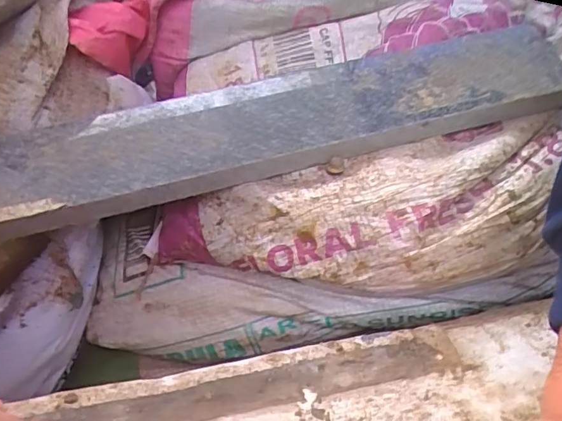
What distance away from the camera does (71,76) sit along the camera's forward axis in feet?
1.179

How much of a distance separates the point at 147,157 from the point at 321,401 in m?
0.175

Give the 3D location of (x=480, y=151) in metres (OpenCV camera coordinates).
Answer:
(0.123, -0.036, 0.301)

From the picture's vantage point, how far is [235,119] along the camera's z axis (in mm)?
313

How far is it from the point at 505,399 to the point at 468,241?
85mm

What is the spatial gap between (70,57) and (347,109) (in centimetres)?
20.8

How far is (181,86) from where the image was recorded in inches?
16.14

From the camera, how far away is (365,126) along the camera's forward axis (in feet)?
0.999

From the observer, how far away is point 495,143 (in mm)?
304

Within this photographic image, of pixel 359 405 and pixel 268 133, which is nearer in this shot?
pixel 359 405

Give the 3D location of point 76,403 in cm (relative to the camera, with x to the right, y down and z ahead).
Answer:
(-10.1, 9.6, 24.0)

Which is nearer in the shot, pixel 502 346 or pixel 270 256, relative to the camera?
pixel 502 346

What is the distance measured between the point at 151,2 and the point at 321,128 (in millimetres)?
190

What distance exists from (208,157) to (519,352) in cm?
20.2

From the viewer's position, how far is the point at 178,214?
32.4 cm

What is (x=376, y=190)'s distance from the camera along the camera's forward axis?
28.5 centimetres

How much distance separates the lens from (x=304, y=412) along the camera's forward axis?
22.8 centimetres

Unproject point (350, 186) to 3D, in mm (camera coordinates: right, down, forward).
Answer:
(41, -14, 290)

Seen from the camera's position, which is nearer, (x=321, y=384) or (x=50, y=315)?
(x=321, y=384)

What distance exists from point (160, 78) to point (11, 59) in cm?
11.6

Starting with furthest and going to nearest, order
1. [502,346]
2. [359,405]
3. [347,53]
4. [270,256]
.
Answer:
[347,53]
[270,256]
[502,346]
[359,405]

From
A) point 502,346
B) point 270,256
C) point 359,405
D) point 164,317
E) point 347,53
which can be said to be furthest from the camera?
point 347,53

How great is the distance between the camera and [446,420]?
220 millimetres
